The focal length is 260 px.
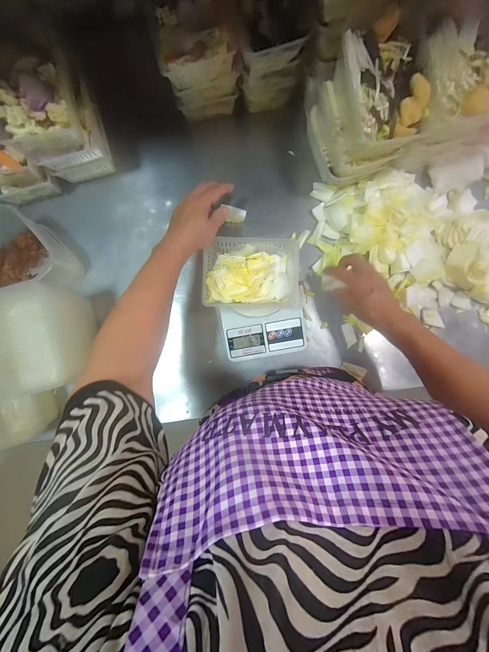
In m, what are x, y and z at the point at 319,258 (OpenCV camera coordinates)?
(0.149, -0.132, 0.523)

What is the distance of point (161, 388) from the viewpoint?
521mm

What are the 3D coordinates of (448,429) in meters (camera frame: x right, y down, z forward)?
(0.160, 0.081, 0.208)

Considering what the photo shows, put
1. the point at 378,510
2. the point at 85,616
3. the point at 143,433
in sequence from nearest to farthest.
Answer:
the point at 85,616 → the point at 378,510 → the point at 143,433

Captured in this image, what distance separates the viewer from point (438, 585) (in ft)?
0.449

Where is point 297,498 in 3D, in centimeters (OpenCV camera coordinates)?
(3.3, 10.9, 16.7)

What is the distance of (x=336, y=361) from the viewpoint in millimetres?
514

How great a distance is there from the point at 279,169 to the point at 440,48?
0.895 feet

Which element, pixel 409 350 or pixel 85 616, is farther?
pixel 409 350

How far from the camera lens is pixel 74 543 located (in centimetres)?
15.8

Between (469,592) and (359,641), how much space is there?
0.200 ft

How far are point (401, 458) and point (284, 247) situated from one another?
349 mm

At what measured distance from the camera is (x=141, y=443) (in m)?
0.233

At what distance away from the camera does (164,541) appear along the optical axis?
16.1cm

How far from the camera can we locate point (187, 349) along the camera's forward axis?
20.66 inches

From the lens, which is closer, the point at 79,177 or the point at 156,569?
the point at 156,569

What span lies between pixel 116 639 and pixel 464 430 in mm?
252

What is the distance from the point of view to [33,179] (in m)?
0.471

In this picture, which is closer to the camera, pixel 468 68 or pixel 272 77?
pixel 468 68

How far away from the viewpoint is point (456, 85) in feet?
1.178

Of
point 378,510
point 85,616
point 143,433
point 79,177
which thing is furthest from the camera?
point 79,177

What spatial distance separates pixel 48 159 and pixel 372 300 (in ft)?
1.892

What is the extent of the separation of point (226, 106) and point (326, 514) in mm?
633
